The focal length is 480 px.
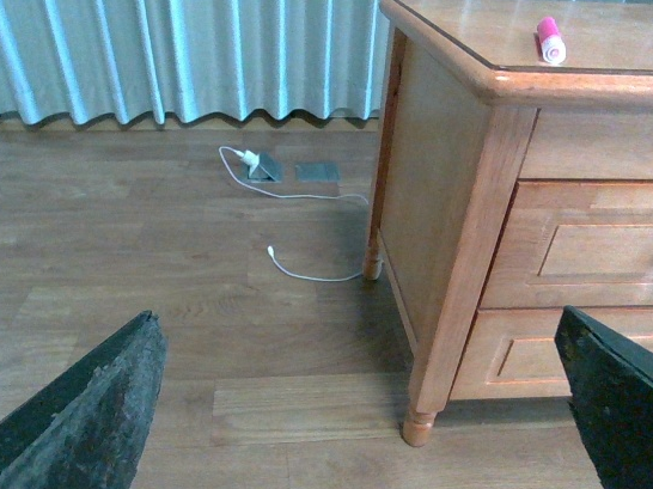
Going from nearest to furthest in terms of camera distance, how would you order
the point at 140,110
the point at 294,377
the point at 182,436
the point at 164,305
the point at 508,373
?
the point at 508,373 → the point at 182,436 → the point at 294,377 → the point at 164,305 → the point at 140,110

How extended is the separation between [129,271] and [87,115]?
79.9 centimetres

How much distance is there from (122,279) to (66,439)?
3.064 ft

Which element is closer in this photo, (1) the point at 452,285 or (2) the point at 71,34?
(1) the point at 452,285

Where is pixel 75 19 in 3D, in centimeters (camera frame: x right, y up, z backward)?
(-71.4, 64.1, -131.0)

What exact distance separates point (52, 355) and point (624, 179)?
826 mm

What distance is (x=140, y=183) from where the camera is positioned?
4.046 feet

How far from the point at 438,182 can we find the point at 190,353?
50.6cm

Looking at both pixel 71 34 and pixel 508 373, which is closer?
pixel 508 373

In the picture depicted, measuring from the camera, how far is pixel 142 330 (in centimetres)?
8.9

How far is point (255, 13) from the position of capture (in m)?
1.394

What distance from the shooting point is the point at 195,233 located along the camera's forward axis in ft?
3.494

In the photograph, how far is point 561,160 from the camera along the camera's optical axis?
0.403 meters

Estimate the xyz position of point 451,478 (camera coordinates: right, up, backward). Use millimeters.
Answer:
(163, -307, -633)

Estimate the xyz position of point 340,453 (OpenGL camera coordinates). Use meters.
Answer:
(0.018, -0.285, -0.654)

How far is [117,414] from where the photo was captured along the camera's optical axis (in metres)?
0.082

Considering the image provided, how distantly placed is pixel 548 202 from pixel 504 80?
0.434 feet

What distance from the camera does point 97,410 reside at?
0.246ft

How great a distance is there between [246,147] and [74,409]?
1445mm

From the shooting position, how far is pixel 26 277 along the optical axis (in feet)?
2.982

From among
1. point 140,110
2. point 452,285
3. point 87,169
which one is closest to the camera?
point 452,285

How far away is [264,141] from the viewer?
4.931 ft

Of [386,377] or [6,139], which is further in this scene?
[6,139]
